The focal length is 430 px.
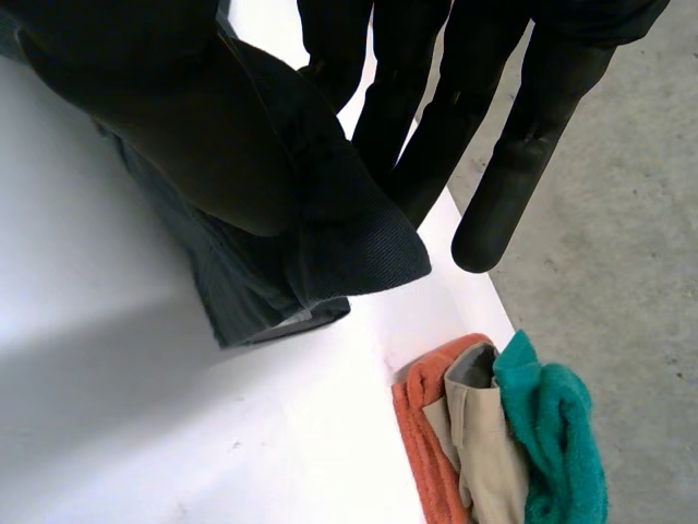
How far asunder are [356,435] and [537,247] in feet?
1.616

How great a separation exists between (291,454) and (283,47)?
49.1 cm

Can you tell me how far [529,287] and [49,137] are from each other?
0.717 meters

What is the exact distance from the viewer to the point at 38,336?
0.855 feet

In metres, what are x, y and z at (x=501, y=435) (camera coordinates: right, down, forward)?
(0.138, 0.156, 0.378)

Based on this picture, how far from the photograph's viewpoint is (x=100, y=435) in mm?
265

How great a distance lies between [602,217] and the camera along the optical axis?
0.670 metres

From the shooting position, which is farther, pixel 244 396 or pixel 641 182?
pixel 641 182

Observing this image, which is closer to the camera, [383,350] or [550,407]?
[550,407]

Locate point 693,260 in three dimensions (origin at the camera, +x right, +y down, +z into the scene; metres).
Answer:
(0.502, 0.003, 0.614)

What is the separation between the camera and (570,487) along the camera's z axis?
1.135 feet

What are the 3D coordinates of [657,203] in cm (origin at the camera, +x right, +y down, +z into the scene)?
(45.8, -8.1, 62.5)

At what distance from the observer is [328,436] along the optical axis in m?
0.390

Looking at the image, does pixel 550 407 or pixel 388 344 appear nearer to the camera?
pixel 550 407

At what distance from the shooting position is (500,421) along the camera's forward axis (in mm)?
379

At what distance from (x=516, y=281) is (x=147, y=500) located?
0.671m

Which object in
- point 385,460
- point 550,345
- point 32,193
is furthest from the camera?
point 550,345

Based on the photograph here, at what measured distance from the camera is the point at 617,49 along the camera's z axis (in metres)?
0.613

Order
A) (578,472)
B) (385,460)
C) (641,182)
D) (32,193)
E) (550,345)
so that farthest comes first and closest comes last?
(550,345) > (641,182) > (385,460) > (578,472) > (32,193)

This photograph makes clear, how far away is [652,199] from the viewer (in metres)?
0.626

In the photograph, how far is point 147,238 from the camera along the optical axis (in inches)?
13.19

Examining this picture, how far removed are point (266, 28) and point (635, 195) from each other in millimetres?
580

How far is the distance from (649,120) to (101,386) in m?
0.736
